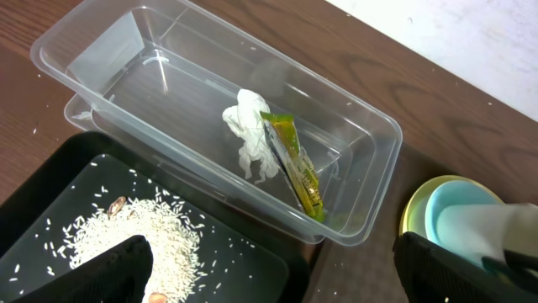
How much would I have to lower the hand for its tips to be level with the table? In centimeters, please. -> 21.6 cm
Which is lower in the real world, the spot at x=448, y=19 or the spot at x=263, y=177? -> The spot at x=263, y=177
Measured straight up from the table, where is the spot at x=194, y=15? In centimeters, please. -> 9.7 cm
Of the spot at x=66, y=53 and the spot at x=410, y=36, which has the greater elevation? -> The spot at x=66, y=53
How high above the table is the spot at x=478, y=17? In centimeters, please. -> 9.1 cm
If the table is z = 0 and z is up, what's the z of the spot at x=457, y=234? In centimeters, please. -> 5.8 cm
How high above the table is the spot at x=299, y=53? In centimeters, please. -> 0.0 cm
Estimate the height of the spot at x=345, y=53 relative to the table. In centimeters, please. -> 0.0 cm
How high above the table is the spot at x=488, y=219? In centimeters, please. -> 8.9 cm
